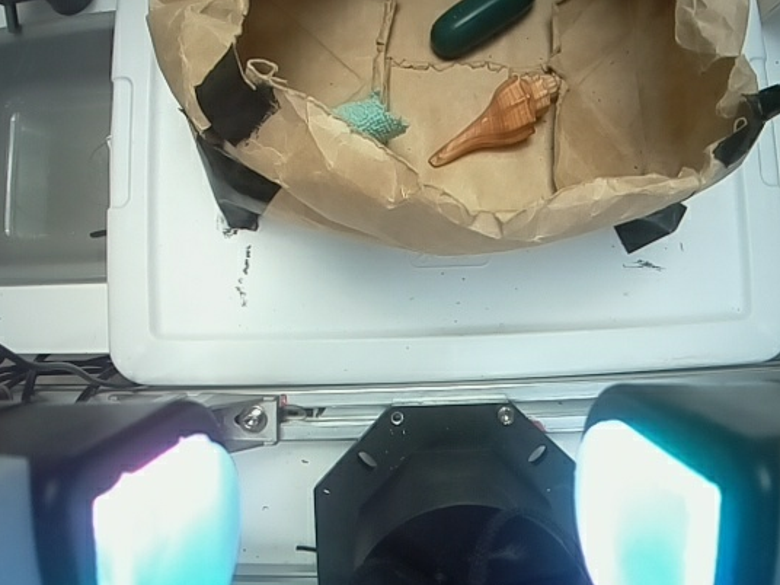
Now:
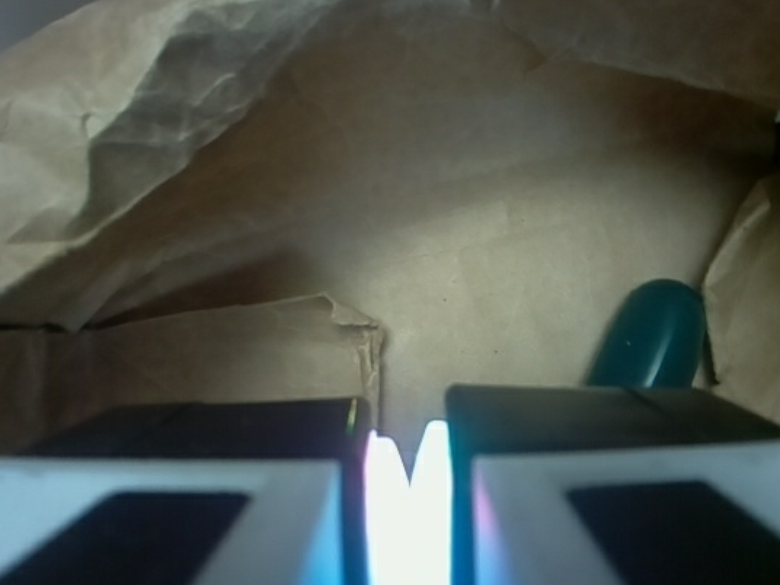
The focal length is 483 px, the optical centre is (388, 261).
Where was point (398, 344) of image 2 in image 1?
[404, 10]
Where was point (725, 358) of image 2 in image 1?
[558, 43]
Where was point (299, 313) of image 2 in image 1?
out of view
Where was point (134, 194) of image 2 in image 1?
out of view
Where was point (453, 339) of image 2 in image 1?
[431, 14]
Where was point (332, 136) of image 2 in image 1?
out of view
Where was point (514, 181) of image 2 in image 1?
out of view
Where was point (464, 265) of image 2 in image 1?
out of view
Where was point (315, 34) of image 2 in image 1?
out of view
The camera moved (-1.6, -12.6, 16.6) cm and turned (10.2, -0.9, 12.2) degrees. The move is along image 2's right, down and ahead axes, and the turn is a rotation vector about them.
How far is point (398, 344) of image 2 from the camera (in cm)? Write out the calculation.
In image 1: (404, 10)
Lens distortion: small
With the camera's turn undone = (404, 10) rotated by (-10.2, 0.9, -12.2) degrees = (369, 112)
Parallax in y = 112 - 344 = -232 px
Pixels from centre = 112 - 261 = -149 px
Depth = (focal length * move down - pixels from centre * move ahead) / parallax = (483 * (-12.6) - (-149) * 16.6) / (-232) = (-6085.8 - (-2473.4)) / (-232) = -3612.4 / (-232) = 15.6 cm
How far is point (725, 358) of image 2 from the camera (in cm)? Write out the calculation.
In image 1: (558, 43)
Lens distortion: too large to triangulate
Estimated depth: about 13.9 cm
